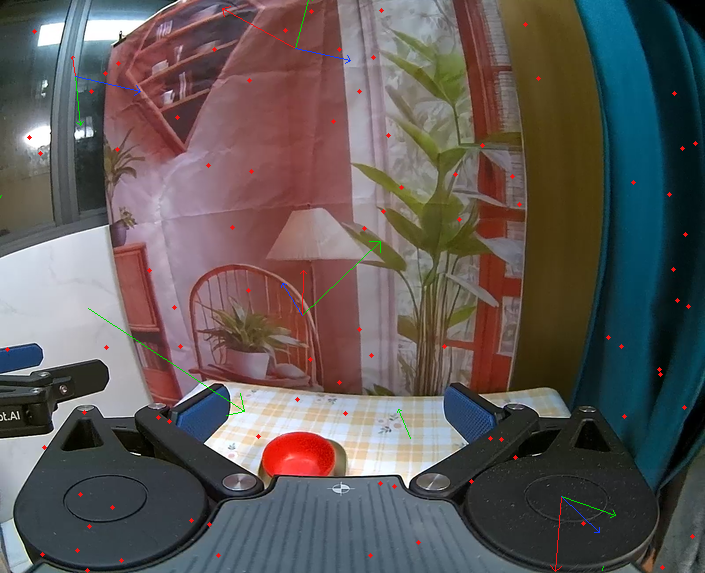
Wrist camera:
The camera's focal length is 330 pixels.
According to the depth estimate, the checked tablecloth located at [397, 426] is 0.67 meters from the camera.
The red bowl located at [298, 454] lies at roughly 0.54 meters from the camera.
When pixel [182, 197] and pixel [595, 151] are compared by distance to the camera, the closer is pixel [595, 151].
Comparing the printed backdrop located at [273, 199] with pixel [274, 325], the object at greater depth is pixel [274, 325].
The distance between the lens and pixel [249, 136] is 0.72 meters.
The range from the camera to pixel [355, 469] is 0.56 meters.
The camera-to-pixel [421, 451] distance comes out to 0.58 meters.
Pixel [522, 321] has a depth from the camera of 0.72 meters.
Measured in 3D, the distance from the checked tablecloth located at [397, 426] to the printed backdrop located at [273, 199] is 0.60 meters.
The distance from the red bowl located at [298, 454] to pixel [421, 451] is 0.24 meters.
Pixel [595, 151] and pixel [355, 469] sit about 0.92 meters from each other.
